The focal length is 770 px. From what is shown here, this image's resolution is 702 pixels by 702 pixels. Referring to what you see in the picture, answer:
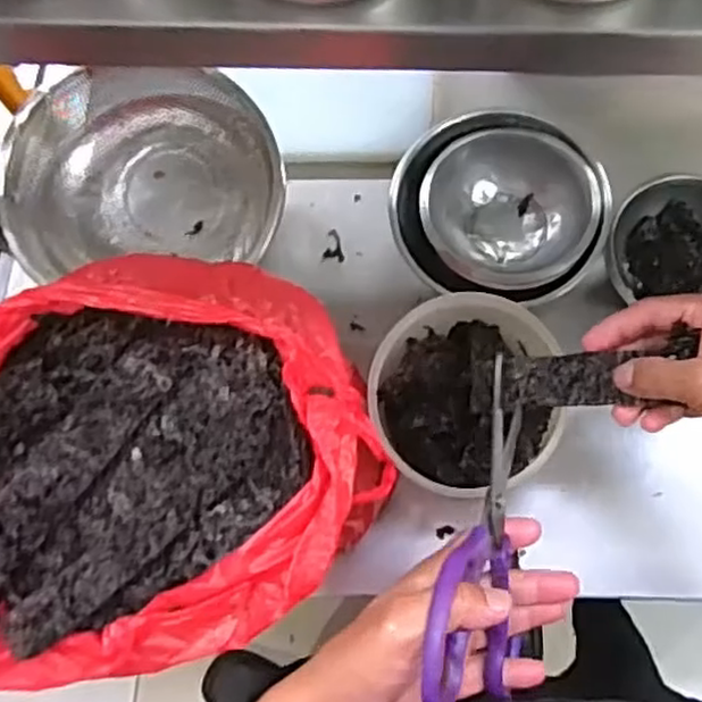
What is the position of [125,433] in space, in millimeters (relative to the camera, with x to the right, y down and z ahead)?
(-139, 49, 535)

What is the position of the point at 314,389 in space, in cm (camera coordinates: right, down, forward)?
(-2.0, 2.2, 51.5)

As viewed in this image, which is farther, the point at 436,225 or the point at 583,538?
the point at 583,538

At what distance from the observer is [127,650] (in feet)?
1.652

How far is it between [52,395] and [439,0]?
1.157ft

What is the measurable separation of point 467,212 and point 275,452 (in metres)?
0.325

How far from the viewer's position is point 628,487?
2.229 feet

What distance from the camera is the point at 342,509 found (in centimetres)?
49.7

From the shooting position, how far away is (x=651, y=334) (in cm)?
46.3

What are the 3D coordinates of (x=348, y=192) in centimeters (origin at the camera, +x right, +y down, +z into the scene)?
(0.0, -16.0, 76.9)

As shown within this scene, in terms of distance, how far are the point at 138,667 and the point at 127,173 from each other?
1.378 feet

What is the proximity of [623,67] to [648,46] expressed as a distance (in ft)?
0.119

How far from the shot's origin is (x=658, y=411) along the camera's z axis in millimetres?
461

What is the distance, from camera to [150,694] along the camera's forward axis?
4.996 feet

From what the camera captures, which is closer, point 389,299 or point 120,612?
point 120,612

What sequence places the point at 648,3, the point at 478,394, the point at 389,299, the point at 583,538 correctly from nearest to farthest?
1. the point at 648,3
2. the point at 478,394
3. the point at 389,299
4. the point at 583,538

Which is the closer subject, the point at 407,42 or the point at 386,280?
the point at 407,42

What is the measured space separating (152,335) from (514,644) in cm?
30.9

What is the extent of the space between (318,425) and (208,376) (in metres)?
0.090

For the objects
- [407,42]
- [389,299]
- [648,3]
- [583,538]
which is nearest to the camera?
[648,3]

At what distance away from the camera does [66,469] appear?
0.533 metres

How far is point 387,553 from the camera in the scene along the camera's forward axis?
67.9cm

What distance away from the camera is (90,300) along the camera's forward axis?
511 mm
